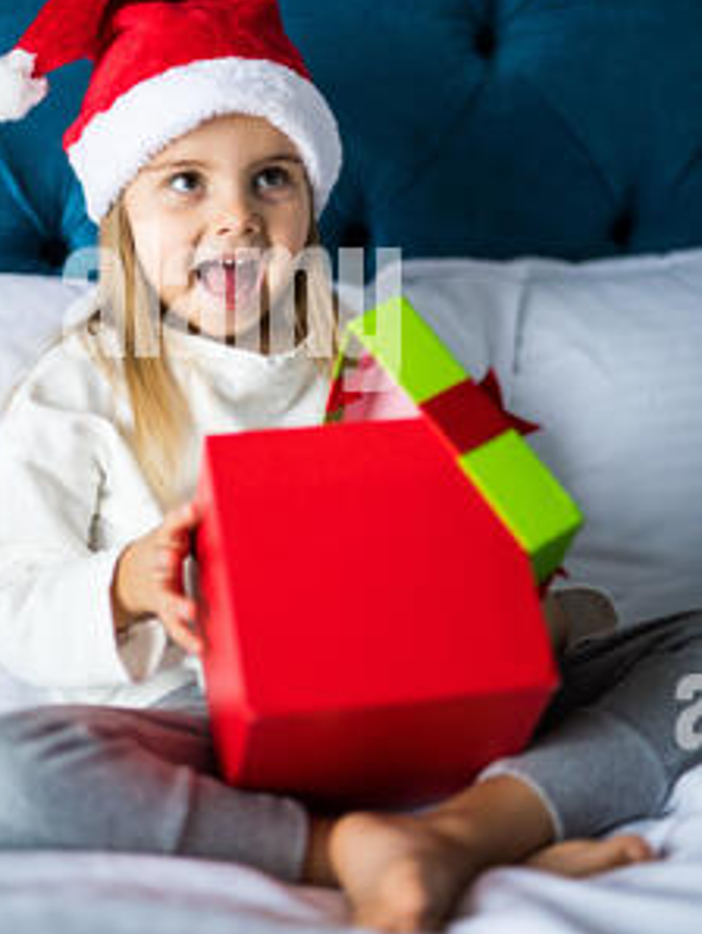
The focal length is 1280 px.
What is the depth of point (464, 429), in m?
0.781
